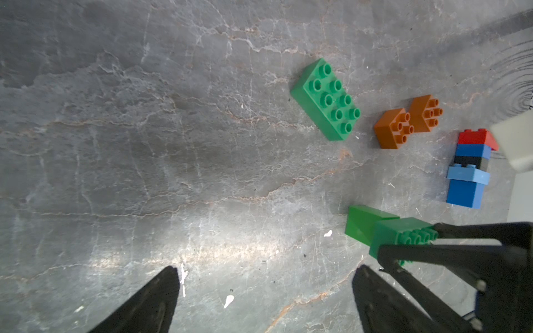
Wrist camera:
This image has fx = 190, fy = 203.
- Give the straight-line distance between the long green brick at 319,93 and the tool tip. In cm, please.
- Looks like 13.3 centimetres.
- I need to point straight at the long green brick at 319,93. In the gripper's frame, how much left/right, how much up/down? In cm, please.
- Go 4.6 centimetres right and 7.0 centimetres up.
